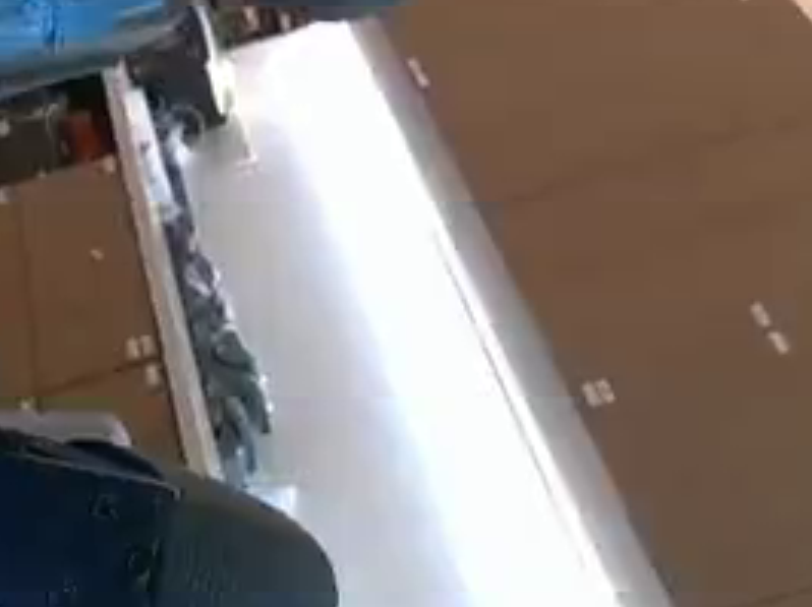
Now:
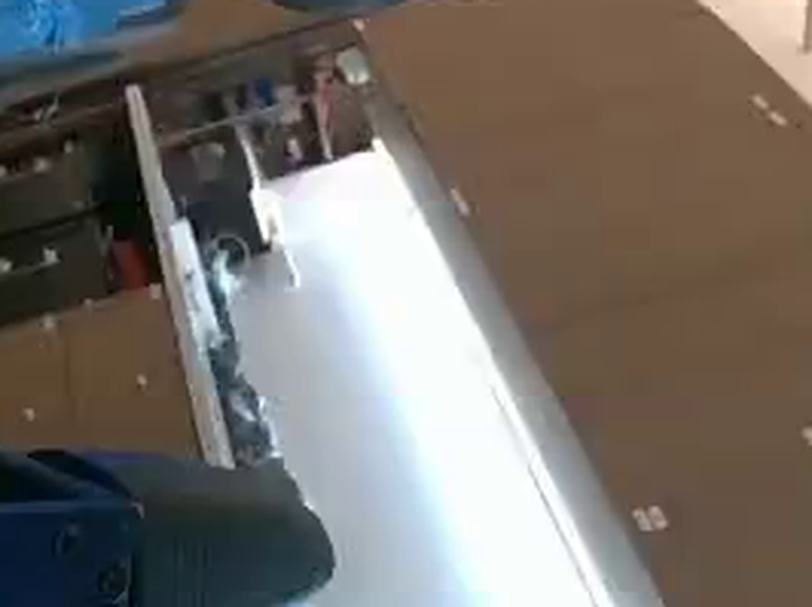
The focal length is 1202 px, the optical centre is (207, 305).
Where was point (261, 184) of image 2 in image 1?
[217, 55]
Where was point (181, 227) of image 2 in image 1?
[135, 96]
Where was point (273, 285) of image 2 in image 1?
[228, 158]
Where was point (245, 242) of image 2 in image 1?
[201, 114]
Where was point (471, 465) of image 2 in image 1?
[424, 339]
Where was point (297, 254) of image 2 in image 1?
[253, 128]
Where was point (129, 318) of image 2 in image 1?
[84, 193]
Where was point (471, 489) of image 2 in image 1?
[424, 363]
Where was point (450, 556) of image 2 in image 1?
[402, 429]
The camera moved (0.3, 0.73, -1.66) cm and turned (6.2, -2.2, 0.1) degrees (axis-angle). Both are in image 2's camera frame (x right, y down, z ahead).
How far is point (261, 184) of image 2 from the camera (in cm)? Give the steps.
In image 1: (217, 55)
Lens distortion: small
Without the rotation = (217, 55) rotated by (-6.2, 2.2, -0.1) degrees = (262, 188)
Shift in y = 188 - 184 = 4 px, too small to triangulate
Depth ~ 373.2 cm
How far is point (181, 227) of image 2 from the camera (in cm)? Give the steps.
In image 1: (135, 96)
Lens distortion: small
Without the rotation = (135, 96) rotated by (-6.2, 2.2, -0.1) degrees = (182, 228)
Shift in x = 182 - 181 = 1 px, too small to triangulate
Depth ~ 333.9 cm
